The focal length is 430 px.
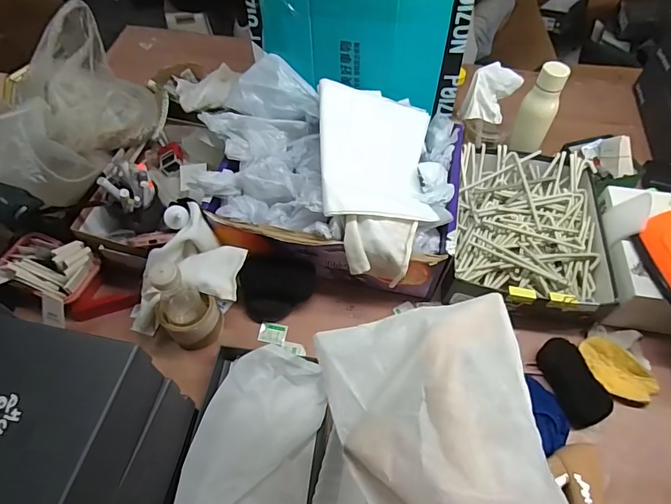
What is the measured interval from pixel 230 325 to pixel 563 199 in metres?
0.641

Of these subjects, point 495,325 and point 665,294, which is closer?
point 495,325

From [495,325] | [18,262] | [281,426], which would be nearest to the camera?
[495,325]

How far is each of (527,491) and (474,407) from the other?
0.066 meters

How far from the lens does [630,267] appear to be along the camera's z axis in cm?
68.5

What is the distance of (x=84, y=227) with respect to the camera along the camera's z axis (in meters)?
0.755

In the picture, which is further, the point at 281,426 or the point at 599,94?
the point at 599,94

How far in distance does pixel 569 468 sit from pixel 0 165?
925mm

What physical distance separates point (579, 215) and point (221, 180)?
635 millimetres

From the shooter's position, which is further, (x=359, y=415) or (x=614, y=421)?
(x=614, y=421)

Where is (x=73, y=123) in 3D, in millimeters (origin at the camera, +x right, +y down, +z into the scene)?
(-451, -222, 746)

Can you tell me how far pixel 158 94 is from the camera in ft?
2.904

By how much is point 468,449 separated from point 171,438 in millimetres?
390

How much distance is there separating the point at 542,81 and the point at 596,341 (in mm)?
457

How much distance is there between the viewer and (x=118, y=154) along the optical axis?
805mm

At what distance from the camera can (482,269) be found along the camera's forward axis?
735mm

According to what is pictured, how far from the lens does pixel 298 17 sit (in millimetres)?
698

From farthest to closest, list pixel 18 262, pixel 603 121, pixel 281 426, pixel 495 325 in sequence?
pixel 603 121 > pixel 18 262 > pixel 281 426 > pixel 495 325

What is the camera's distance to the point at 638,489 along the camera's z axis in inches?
24.32

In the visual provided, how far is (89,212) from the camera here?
0.752 metres

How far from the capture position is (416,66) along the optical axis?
718 mm

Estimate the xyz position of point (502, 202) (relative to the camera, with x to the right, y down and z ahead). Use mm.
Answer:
(302, -89, 781)

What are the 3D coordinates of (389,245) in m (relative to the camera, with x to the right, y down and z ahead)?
(0.080, -0.010, 0.646)
